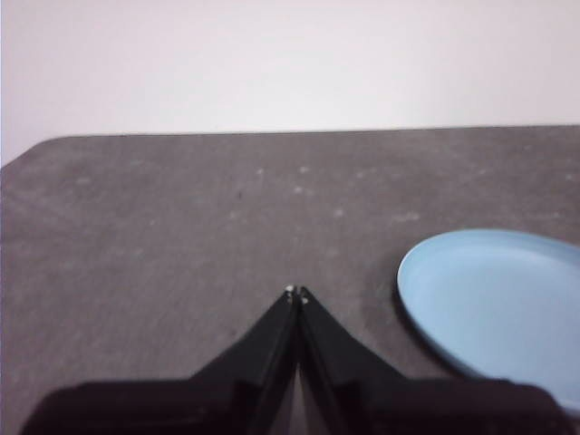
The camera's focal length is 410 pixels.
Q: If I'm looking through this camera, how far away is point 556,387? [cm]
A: It's roughly 26.5 cm from the lens.
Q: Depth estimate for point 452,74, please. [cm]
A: Its depth is about 78.0 cm.
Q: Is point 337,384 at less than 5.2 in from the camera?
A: Yes
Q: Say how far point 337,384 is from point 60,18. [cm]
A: Approximately 79.7 cm.
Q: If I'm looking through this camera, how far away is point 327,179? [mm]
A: Close to 582 mm.
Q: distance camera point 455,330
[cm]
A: 31.1 cm.
